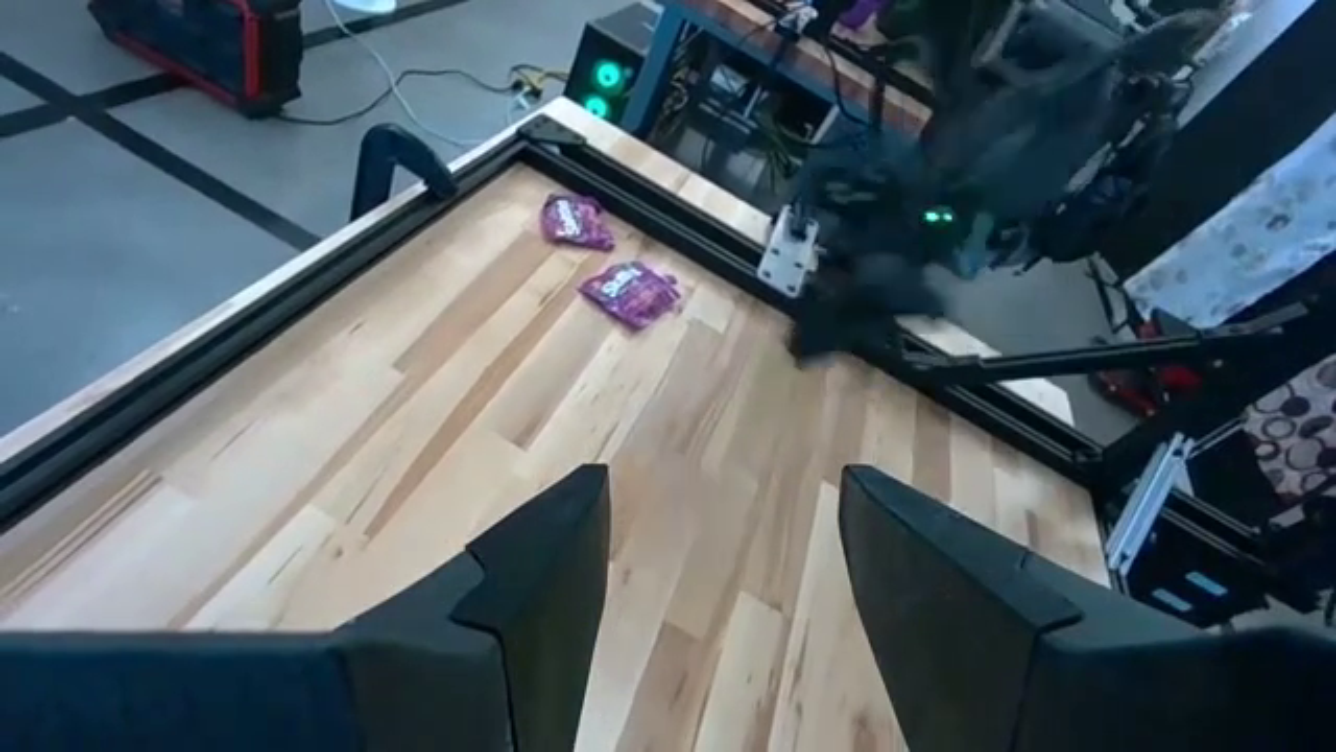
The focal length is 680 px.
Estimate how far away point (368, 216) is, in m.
0.558
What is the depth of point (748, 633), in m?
0.455
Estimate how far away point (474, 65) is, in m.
2.723
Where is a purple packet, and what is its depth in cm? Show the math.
Location: (573, 212)
Edge pixels: (541, 214), (606, 226)
Size in the image = sqrt((606 - 541)**2 + (226 - 214)**2) = 66 px
Physical size ~ 6.7 cm
Depth = focal length * physical size / size in the image = 680 * 6.7 / 66 = 69.0 cm
